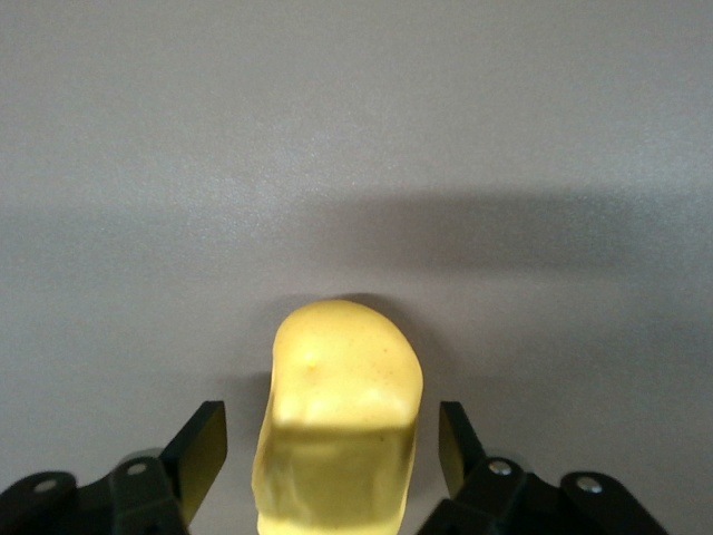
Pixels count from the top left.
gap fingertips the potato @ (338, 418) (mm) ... 41
